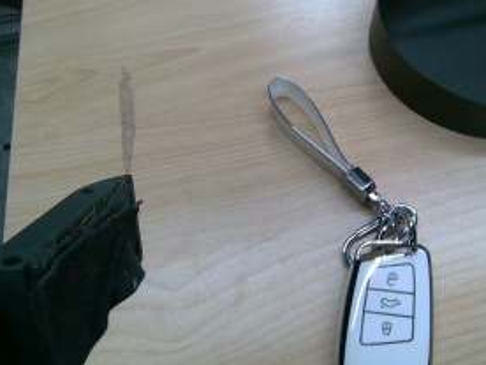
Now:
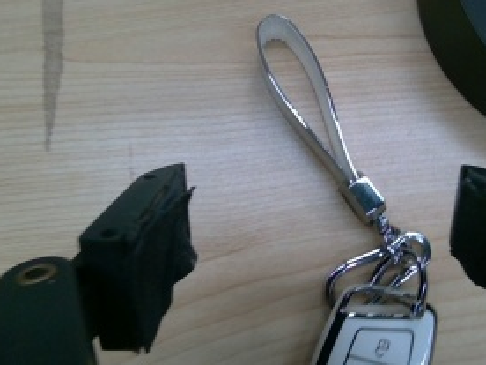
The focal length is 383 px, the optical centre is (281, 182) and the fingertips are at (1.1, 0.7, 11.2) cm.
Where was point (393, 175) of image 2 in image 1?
[379, 170]
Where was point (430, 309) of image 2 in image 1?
[422, 247]
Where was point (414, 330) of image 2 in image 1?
[413, 263]
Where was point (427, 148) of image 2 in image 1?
[399, 150]
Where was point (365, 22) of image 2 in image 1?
[340, 78]
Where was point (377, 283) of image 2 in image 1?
[381, 239]
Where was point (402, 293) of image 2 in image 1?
[399, 241]
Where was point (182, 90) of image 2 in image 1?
[219, 136]
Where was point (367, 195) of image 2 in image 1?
[360, 177]
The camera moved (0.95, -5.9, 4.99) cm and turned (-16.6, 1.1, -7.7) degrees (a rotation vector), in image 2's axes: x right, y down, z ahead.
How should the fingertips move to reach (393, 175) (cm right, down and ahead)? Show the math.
Match in image 1: (379, 170)
Lens distortion: small
With the camera's turn undone = (379, 170) rotated by (16.6, -1.1, 7.7) degrees = (384, 69)
Shift in y = 69 - 175 = -106 px
Pixels from centre = 69 - 182 = -113 px
Depth = (focal length · move down - pixels from centre · move ahead) / shift = (383 · (-5.9) - (-113) · 4.99) / (-106) = (-2259.7 - (-563.87)) / (-106) = -1695.83 / (-106) = 16.0 cm
Right of the camera = (x - centre x) · depth / focal length = (393 - 281) · 16.0 / 383 = 4.7 cm
Down from the camera = (y - centre y) · depth / focal length = (175 - 182) · 16.0 / 383 = -0.3 cm
Offset = (right, down, depth) - fingertips = (4.7, -0.3, 16.0) - (1.1, 0.7, 11.2) = (3.6, -1.0, 4.8) cm
Between the fingers? no
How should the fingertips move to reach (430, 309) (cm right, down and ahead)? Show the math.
Match in image 1: (422, 247)
Lens distortion: small
With the camera's turn undone = (422, 247) rotated by (16.6, -1.1, 7.7) degrees = (409, 153)
Shift in y = 153 - 309 = -156 px
Pixels from centre = 153 - 182 = -29 px
Depth = (focal length · move down - pixels from centre · move ahead) / shift = (383 · (-5.9) - (-29) · 4.99) / (-156) = (-2259.7 - (-144.71)) / (-156) = -2114.99 / (-156) = 13.6 cm
Right of the camera = (x - centre x) · depth / focal length = (430 - 281) · 13.6 / 383 = 5.3 cm
Down from the camera = (y - centre y) · depth / focal length = (309 - 182) · 13.6 / 383 = 4.5 cm
Offset = (right, down, depth) - fingertips = (5.3, 4.5, 13.6) - (1.1, 0.7, 11.2) = (4.2, 3.8, 2.4) cm
Between the fingers? no
